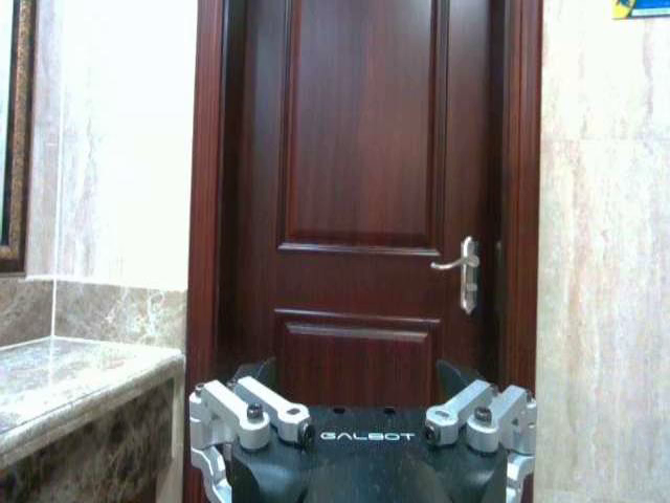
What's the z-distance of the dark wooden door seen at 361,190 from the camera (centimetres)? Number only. 93.2
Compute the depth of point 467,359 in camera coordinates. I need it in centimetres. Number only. 88.9
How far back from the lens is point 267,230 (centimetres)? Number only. 95.0
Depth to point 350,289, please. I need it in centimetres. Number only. 92.6
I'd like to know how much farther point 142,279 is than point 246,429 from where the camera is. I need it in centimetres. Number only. 74.9
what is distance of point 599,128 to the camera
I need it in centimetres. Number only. 78.3
